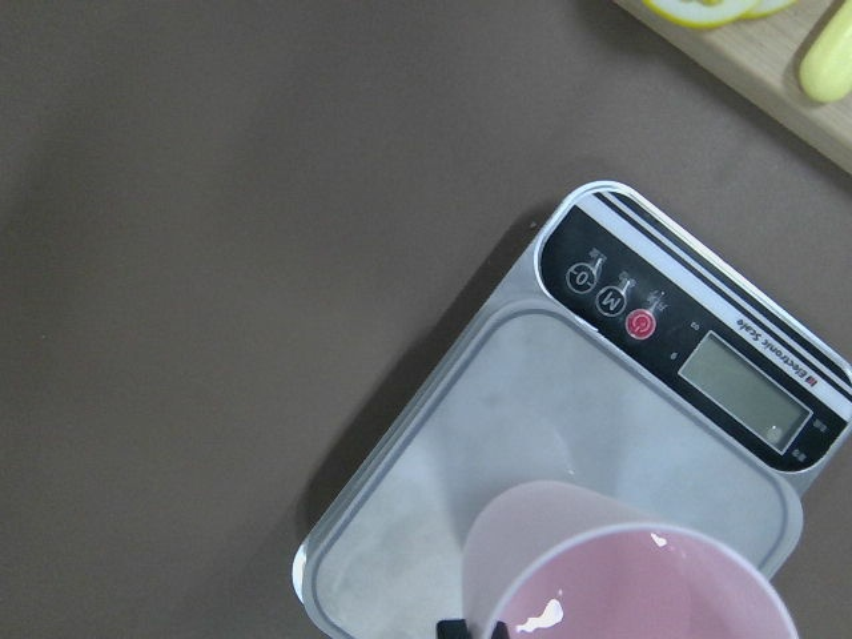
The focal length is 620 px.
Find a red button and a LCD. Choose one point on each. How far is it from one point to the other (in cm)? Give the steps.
Red button: at (643, 325), depth ≈ 23.8 cm
LCD: at (744, 390), depth ≈ 24.2 cm
Difference across the image ≈ 4.8 cm
Depth difference = 24.2 − 23.8 = 0.4 cm
Straight-line distance = √(difference across the image² + depth difference²) = √(4.8² + 0.4²) = 4.8 cm
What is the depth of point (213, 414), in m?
0.255
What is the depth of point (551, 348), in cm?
22.4
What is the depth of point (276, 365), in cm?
25.5
